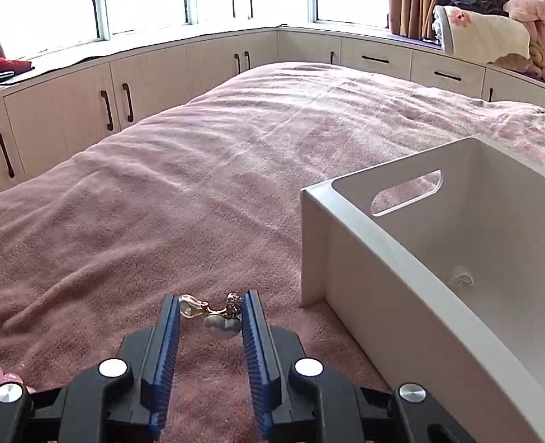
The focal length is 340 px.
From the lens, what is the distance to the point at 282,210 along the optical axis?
1.058ft

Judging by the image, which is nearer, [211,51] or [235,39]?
[211,51]

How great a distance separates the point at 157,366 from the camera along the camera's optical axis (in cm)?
8.1

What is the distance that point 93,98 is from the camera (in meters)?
0.859

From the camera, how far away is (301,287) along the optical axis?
0.786 feet

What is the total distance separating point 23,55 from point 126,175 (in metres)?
1.347

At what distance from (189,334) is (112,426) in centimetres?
15.9

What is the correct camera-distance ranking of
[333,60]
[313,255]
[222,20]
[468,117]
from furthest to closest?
[222,20] > [333,60] > [468,117] > [313,255]

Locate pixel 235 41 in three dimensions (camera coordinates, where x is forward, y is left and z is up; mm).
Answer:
(1346, 135, 780)

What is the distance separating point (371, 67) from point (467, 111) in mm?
1082

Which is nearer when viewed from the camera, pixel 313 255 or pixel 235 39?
pixel 313 255

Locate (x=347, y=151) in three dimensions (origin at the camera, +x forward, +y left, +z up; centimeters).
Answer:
(41.5, -9.5, 8.6)

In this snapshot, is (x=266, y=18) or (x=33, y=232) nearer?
(x=33, y=232)

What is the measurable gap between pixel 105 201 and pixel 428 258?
0.316m

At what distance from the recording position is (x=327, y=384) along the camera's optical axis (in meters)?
0.077

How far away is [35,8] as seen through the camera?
40.68 inches

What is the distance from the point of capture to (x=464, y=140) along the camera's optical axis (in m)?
0.244

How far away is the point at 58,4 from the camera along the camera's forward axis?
1.126 metres

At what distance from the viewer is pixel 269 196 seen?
1.107 feet

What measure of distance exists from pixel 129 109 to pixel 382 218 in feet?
3.233

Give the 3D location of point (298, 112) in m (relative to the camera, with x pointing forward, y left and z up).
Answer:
(0.516, -0.043, 0.167)

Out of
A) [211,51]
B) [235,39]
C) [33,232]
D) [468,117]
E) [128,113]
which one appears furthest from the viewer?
[235,39]

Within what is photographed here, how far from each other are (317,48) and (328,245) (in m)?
1.628
